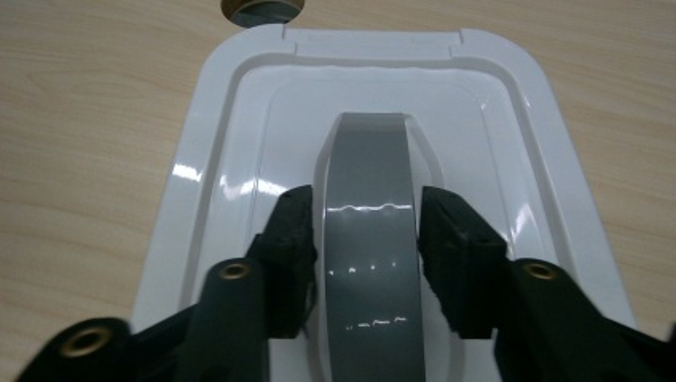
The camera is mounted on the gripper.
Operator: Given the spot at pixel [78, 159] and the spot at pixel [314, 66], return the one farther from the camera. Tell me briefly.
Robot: The spot at pixel [314, 66] is more distant.
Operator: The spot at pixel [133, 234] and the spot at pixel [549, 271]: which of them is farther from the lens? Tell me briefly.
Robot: the spot at pixel [133, 234]
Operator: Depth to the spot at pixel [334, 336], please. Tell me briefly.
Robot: The camera is 0.080m from the spot at pixel [334, 336].
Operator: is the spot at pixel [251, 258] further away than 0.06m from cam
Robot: Yep.
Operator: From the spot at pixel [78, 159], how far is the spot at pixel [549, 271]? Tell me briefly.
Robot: roughly 0.185m
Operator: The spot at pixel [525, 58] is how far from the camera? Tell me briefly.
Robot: Looks like 0.178m.
